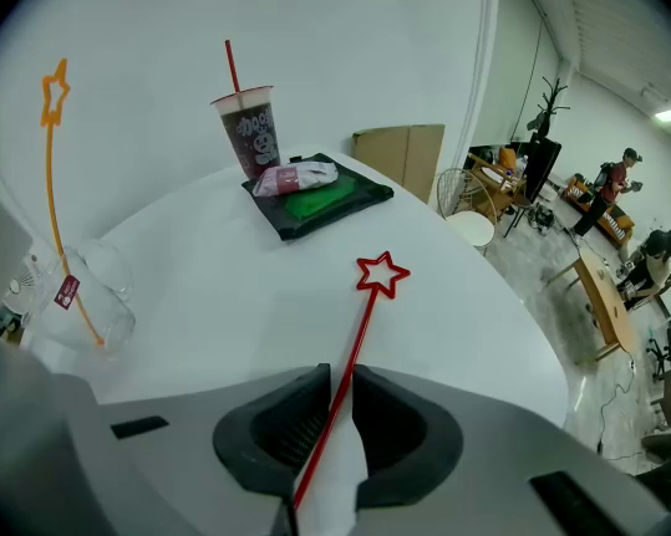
Operator: Say the depth of the open star near x=381, y=274.
(a) 4 cm (b) 7 cm (c) 15 cm (d) 31 cm
Robot: c
Operator: Say the depth of the red star stick near x=356, y=340.
(a) 26 cm (b) 56 cm (c) 122 cm (d) 12 cm
Robot: d
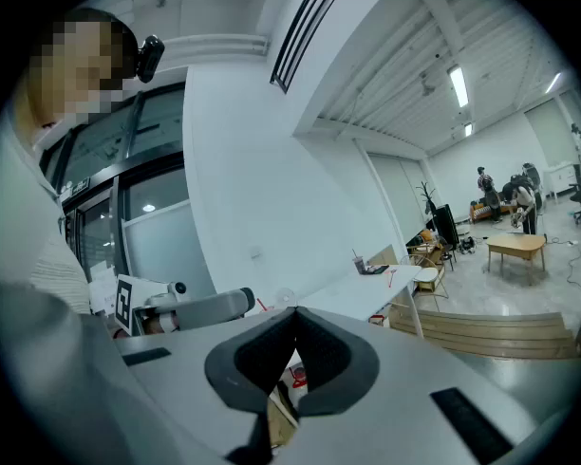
Operator: Say the depth of the point at x=206, y=255.
(a) 65 cm (b) 147 cm (c) 98 cm
Robot: c
Operator: Say the depth of the star stick near x=391, y=273.
(a) 82 cm (b) 126 cm
Robot: a
